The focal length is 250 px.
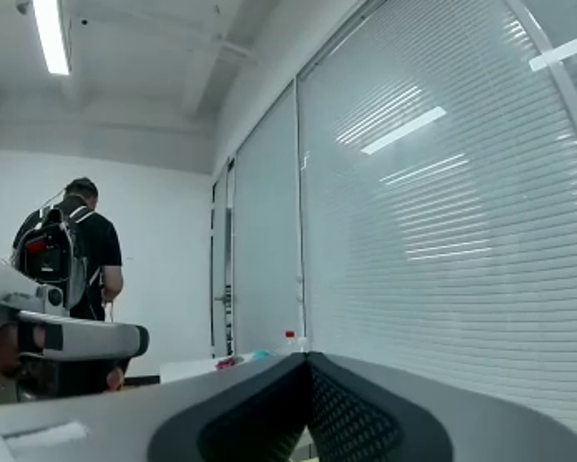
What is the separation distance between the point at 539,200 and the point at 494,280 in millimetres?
211

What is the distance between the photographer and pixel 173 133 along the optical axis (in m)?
3.053

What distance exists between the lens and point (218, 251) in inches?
106.05

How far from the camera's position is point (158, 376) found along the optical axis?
8.062 ft

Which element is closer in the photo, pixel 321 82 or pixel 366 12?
pixel 366 12

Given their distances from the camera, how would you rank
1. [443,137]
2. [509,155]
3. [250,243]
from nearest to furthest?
[509,155] < [443,137] < [250,243]

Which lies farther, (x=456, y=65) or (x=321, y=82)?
(x=321, y=82)

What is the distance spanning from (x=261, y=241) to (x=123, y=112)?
109.80 inches

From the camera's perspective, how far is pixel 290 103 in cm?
143.8

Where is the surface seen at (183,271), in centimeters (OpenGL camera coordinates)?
(-121.6, -46.7, -281.6)

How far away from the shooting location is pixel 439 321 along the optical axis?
1.922 ft

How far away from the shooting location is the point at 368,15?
0.889 m

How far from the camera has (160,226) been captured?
2.793 meters

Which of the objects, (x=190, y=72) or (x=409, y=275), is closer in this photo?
(x=409, y=275)

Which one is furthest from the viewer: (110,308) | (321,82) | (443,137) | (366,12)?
(110,308)

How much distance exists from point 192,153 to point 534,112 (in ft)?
11.015

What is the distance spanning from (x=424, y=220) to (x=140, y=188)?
9.975 feet

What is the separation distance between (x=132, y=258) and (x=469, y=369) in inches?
119.62

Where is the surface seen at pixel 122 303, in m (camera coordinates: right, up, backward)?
(-1.819, -0.776, -2.460)

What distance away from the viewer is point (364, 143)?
886 millimetres

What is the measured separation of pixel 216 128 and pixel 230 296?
2221 mm

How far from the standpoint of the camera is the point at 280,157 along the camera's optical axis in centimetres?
147.6

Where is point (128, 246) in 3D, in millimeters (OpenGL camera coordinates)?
(-1787, -174, -2602)
